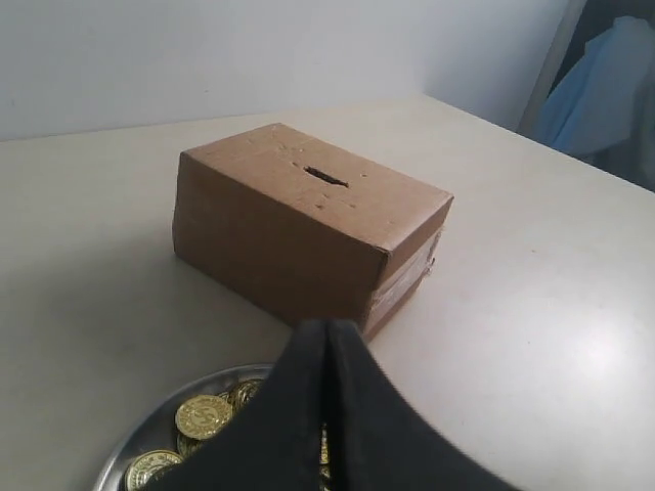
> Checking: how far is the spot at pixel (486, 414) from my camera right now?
roughly 37.1 cm
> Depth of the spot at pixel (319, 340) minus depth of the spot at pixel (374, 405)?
roughly 2.3 cm
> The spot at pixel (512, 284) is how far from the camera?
roughly 52.1 cm
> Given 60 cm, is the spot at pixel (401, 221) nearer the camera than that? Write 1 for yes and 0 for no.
1
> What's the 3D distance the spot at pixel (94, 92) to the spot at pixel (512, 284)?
roughly 54.4 cm
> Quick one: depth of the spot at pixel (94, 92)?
roughly 63.7 cm
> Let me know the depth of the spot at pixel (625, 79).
roughly 162.1 cm
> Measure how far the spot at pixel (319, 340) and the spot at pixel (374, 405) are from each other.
roughly 2.5 cm
